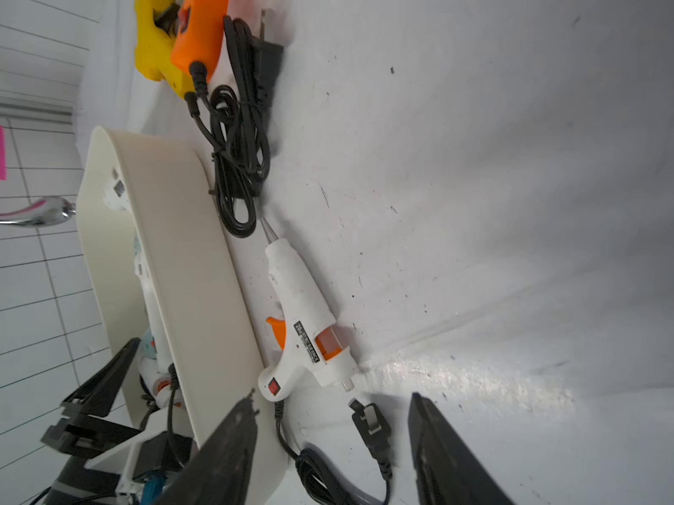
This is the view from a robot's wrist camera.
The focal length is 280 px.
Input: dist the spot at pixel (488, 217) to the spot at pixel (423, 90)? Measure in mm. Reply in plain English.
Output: Close to 66 millimeters.
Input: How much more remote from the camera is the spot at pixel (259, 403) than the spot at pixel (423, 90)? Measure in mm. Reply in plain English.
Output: The spot at pixel (259, 403) is 115 millimeters farther back.
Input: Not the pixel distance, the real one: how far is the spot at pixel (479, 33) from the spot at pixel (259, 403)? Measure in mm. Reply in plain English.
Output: Around 284 millimeters, point to point.
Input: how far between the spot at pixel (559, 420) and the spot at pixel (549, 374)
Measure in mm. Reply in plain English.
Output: ~20 millimeters
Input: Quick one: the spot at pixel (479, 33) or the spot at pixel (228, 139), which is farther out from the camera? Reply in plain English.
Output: The spot at pixel (228, 139) is farther.
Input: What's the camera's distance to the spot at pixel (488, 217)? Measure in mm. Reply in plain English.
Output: Close to 131 millimeters.
